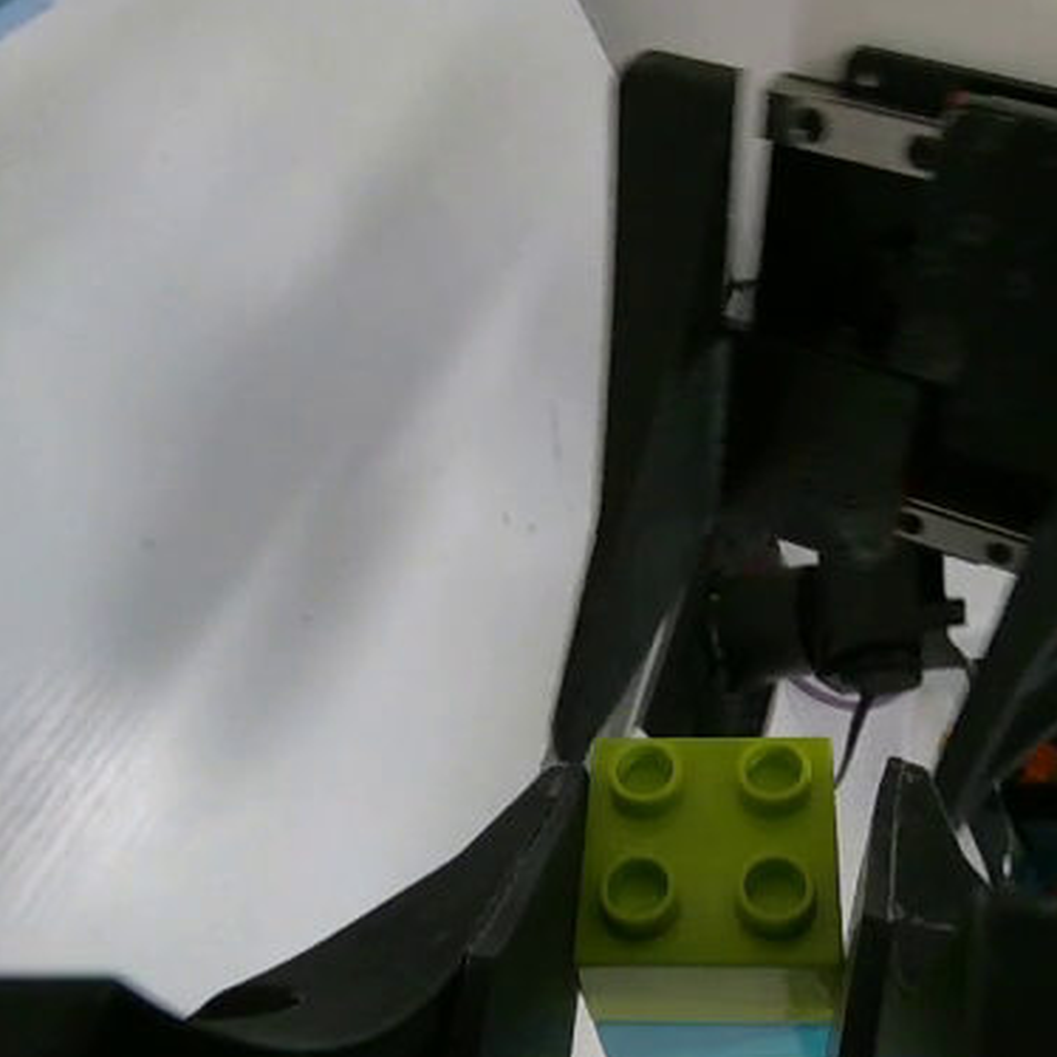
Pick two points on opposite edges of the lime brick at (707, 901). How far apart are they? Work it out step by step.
Actual span ≈ 3.5 cm
Edge pixels: (705, 742), (710, 1025)
Span in the image = √((710 − 705)² + (1025 − 742)²) = 283 px
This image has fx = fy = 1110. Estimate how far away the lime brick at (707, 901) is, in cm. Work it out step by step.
Distance from the camera = focal length × actual span / span in the image = 1110 × 3.5 / 283 = 13.7 cm
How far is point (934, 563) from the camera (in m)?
0.546
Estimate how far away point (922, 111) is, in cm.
18.9
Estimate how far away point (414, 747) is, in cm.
42.5
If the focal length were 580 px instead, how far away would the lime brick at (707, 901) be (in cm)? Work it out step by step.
Distance from the camera = focal length × actual span / span in the image = 580 × 3.5 / 283 = 7.2 cm
